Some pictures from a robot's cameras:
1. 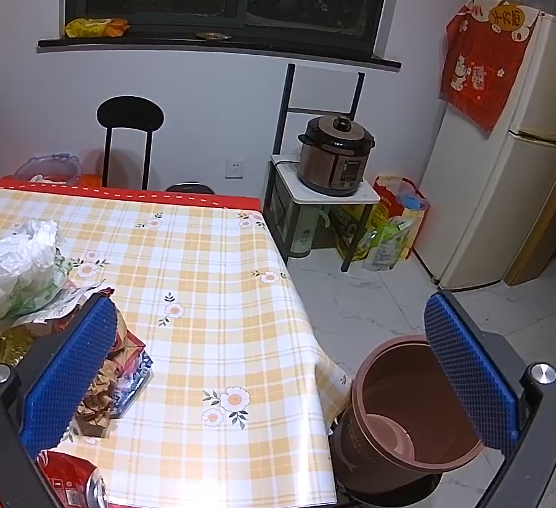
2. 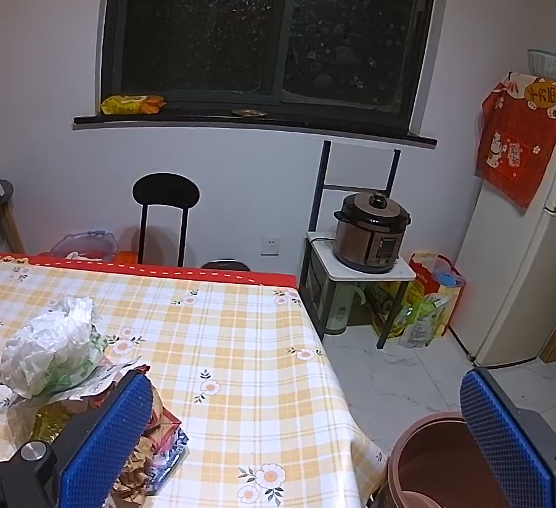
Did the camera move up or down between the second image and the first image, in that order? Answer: down
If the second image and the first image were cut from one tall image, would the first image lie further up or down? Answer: down
